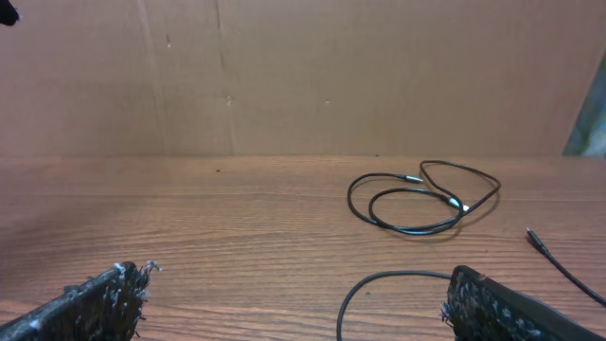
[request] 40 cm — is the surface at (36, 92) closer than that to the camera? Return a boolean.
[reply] False
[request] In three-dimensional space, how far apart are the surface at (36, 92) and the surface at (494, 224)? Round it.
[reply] ~85 cm
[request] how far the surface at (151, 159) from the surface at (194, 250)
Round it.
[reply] About 34 cm.
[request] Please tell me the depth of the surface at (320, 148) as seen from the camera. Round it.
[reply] Around 63 cm.
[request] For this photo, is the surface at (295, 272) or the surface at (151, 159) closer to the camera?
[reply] The surface at (295, 272) sits closer.
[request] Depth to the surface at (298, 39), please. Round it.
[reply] The depth is 55 cm.
